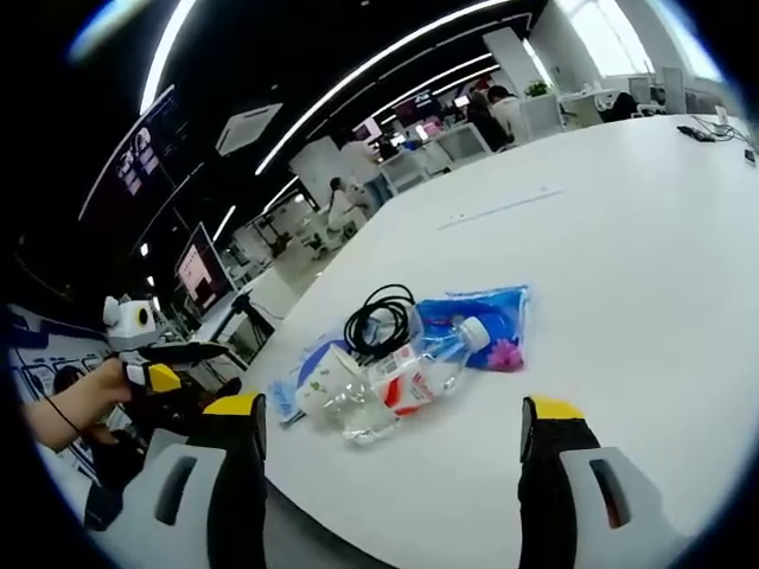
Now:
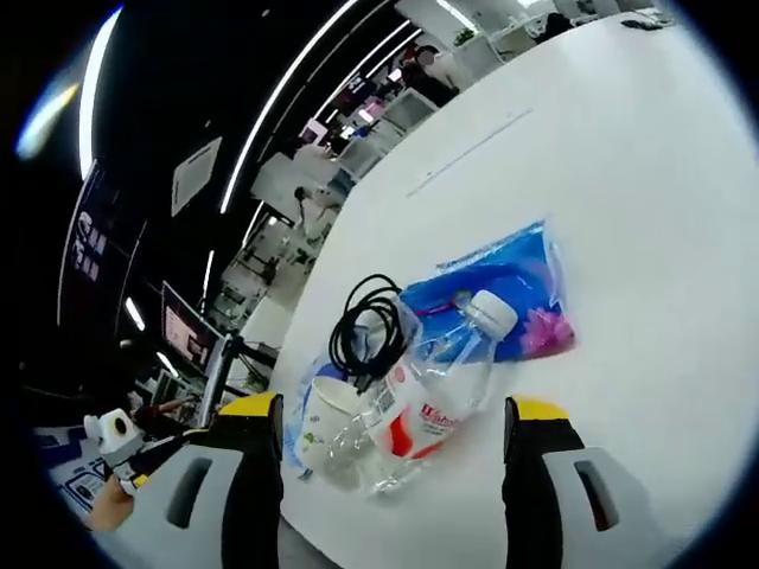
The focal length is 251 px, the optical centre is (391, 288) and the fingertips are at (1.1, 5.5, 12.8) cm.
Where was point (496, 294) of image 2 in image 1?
[481, 322]
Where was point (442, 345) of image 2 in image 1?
[435, 345]
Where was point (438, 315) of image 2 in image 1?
[437, 327]
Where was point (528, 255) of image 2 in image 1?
[510, 304]
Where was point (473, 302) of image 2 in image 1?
[465, 323]
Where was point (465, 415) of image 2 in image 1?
[438, 393]
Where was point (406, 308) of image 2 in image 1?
[416, 314]
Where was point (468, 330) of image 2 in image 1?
[456, 339]
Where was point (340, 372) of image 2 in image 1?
[348, 347]
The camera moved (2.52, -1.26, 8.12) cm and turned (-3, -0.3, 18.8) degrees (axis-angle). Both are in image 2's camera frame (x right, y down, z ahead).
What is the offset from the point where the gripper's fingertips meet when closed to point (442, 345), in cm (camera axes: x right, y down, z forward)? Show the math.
Same point in image 1: (435, 345)
Lens distortion: small
With the camera's turn undone = (435, 345) rotated by (3, 0.3, -18.8) degrees = (450, 314)
Shift in y = 314 - 345 = -31 px
Pixels from centre = 314 - 288 = 26 px
Depth = (focal length * move down - pixels from centre * move ahead) / shift = (251 * (-1.26) - 26 * 8.12) / (-31) = (-316.26 - 211.12) / (-31) = -527.38 / (-31) = 17.0 cm
Right of the camera ≈ 3.6 cm
Down from the camera ≈ 4.0 cm
From the fingertips = (right, down, depth) - fingertips = (3.6, 4.0, 17.0) - (1.1, 5.5, 12.8) = (2.5, -1.5, 4.2) cm
Would closing now pinch that exact spot? no
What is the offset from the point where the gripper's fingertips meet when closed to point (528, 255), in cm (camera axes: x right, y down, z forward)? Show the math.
Same point in image 1: (510, 304)
Lens distortion: too large to triangulate
Depth ≈ 15.3 cm
Right of the camera ≈ 9.4 cm
Down from the camera ≈ -2.3 cm
From the fingertips = (right, down, depth) - fingertips = (9.4, -2.3, 15.3) - (1.1, 5.5, 12.8) = (8.3, -7.8, 2.5) cm
Would closing now pinch that exact spot? no
